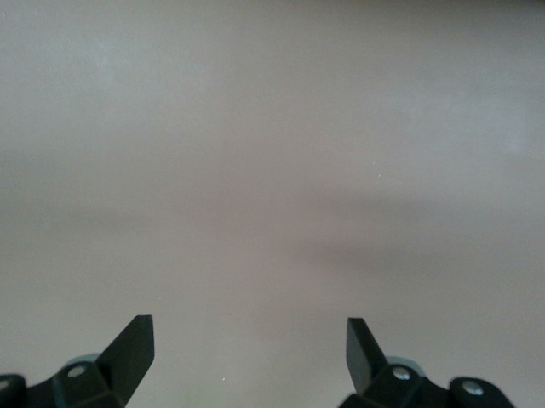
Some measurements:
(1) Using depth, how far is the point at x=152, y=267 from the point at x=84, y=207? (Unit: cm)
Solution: I get 14.8 cm.
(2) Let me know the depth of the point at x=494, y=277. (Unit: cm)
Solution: The camera is 59.7 cm from the point at x=494, y=277.
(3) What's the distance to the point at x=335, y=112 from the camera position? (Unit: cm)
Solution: 51.9 cm, roughly.
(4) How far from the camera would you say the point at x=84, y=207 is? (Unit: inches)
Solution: It's about 21.3 in away.
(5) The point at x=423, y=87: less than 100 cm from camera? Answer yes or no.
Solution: Yes.
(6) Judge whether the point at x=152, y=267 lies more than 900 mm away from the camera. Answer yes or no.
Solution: No.
